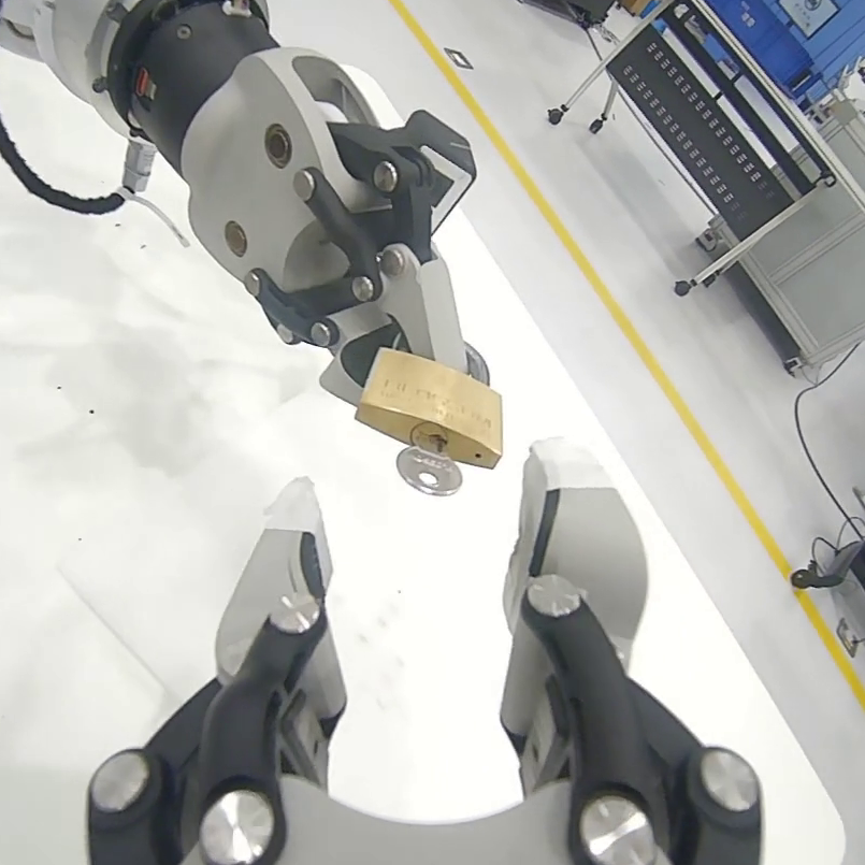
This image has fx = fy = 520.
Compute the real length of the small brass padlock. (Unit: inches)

~1.8 inches

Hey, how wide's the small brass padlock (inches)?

~1.1 inches

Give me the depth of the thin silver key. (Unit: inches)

~6.7 inches

